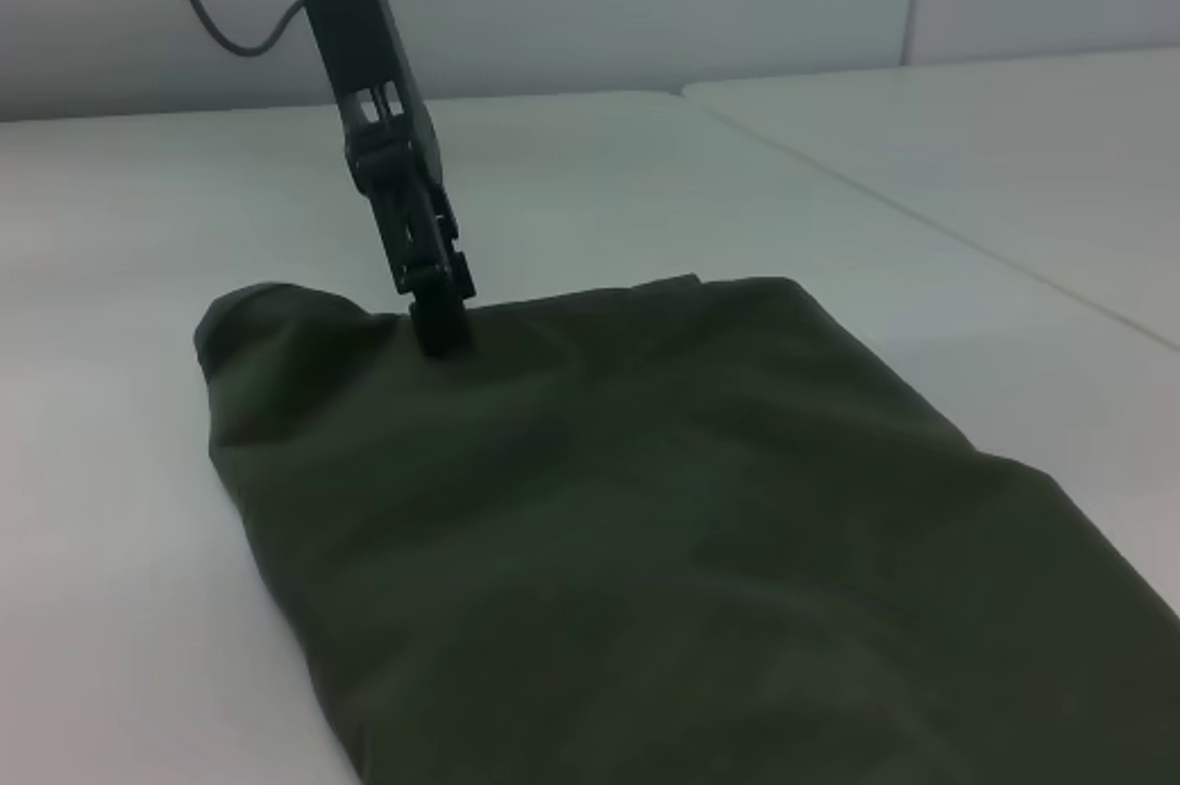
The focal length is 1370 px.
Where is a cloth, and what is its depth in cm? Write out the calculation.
Location: (661, 543)
Edges: (248, 535), (1099, 535)
Size in pixels = 1099 - 248 = 851 px
Real size ≈ 24.6 cm
Distance from the camera = focal length * real size / size in pixels = 1370 * 24.6 / 851 = 39.6 cm
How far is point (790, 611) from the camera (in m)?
0.381
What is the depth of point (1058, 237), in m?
0.683
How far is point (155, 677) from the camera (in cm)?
34.3
